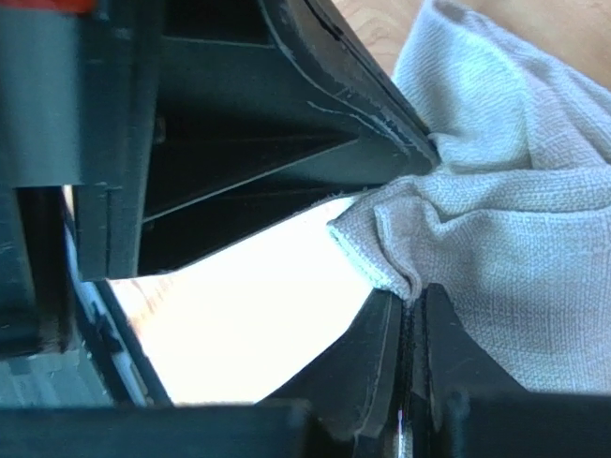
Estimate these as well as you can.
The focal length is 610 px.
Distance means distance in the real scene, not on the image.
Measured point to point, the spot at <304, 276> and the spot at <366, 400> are 5 inches apart.
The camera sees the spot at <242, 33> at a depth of 4 inches.
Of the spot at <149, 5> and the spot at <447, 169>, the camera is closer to the spot at <149, 5>.
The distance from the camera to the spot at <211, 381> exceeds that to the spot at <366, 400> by 7 inches.
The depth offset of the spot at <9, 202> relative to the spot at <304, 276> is -5 inches.
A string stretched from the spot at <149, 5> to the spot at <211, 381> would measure 8 inches.
